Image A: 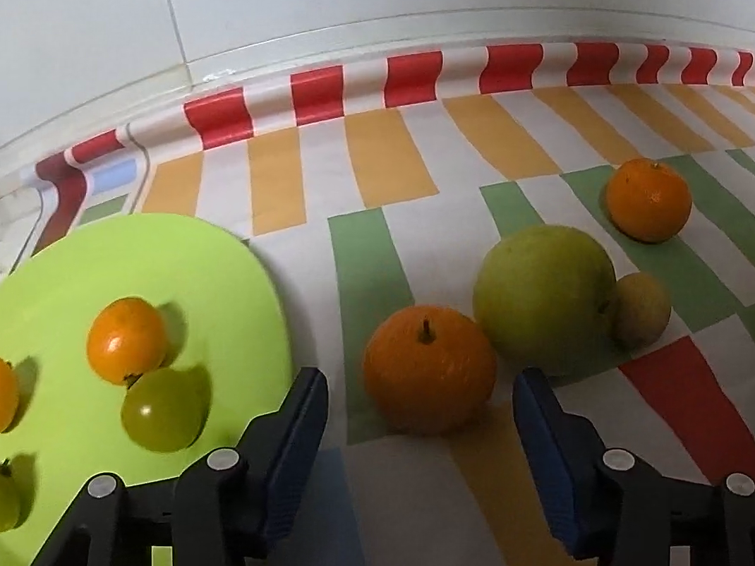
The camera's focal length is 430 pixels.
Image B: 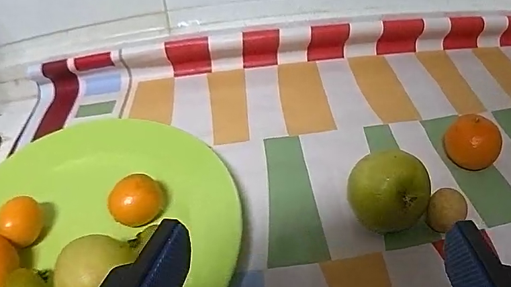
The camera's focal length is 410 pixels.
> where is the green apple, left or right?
right
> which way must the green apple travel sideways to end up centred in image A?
left
